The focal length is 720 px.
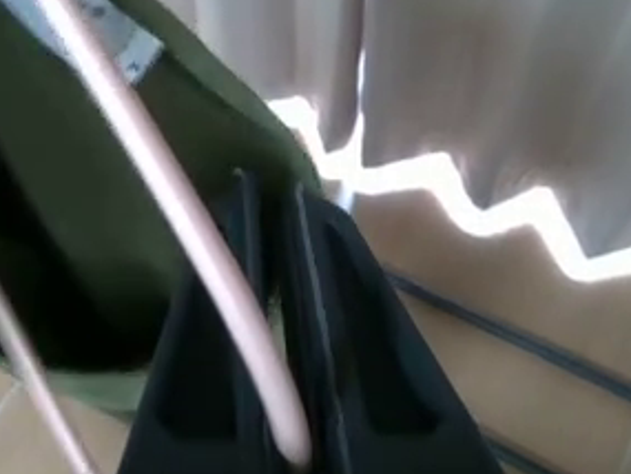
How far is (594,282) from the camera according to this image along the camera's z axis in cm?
103.9

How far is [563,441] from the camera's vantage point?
97.9 centimetres

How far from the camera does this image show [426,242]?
3.496 ft

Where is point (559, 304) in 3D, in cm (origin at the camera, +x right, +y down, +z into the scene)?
(32.5, 9.2, 102.6)

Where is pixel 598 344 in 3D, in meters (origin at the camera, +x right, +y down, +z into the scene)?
(0.374, 0.144, 1.016)

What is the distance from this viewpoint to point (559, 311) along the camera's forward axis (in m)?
1.023

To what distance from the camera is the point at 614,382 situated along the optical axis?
3.257ft

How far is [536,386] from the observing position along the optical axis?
3.264ft

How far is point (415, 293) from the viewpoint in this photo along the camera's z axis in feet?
3.412

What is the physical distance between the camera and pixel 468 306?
1033 mm

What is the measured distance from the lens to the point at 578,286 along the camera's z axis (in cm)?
103.3
